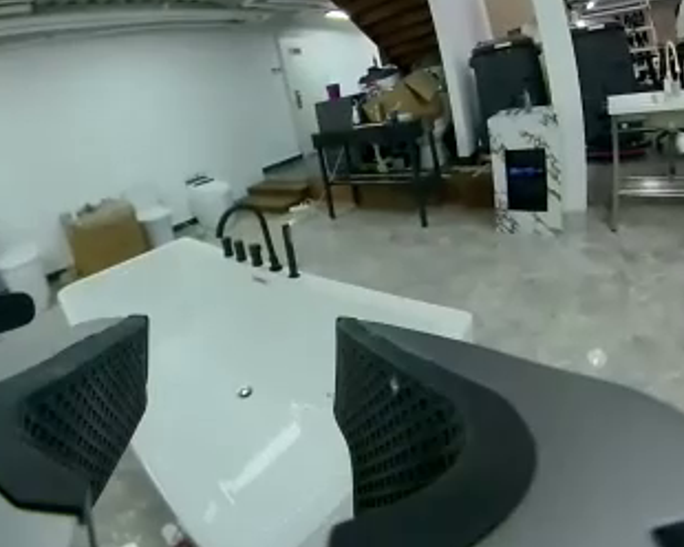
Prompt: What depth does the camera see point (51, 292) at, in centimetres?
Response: About 242.9 cm

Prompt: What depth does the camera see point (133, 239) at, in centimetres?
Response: About 255.3 cm

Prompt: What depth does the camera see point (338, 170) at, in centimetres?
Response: About 351.8 cm

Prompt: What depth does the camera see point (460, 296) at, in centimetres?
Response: About 199.7 cm

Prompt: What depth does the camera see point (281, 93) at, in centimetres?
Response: About 461.9 cm

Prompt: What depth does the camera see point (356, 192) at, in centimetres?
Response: About 360.2 cm

